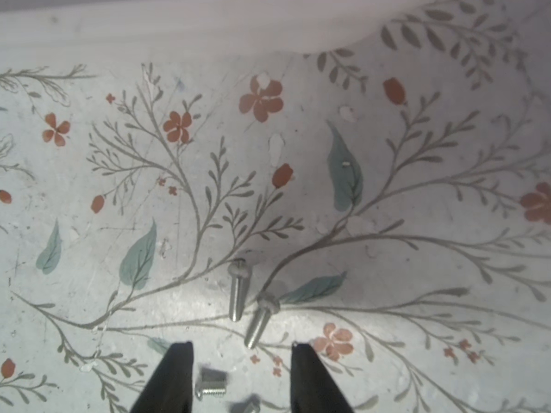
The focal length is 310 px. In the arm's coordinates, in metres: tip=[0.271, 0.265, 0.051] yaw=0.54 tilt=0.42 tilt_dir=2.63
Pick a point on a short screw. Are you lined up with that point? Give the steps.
Short screw: at (239, 269)
Where the gripper would land: (260, 303)
Gap right in the image ≈ -0.009 m
Gap up in the image ≈ 0.015 m
Image right, in the arm's axes = (cos(yaw), sin(yaw)) = (cos(0.54), sin(0.54)) = (0.858, 0.514)
Image up, in the arm's axes = (-sin(yaw), cos(yaw)) = (-0.514, 0.858)
Move = gap right · image right + gap up · image up = -0.009 · (0.858, 0.514) + 0.015 · (-0.514, 0.858) = (-0.015, 0.008) m
Target = tip + move = (0.271, 0.265) + (-0.015, 0.008) = (0.256, 0.273) m
Distance to move = √((-0.015)² + 0.008²) = 0.017 m
Lined up (within 0.02 m)? 0.017 < 0.02, so yes
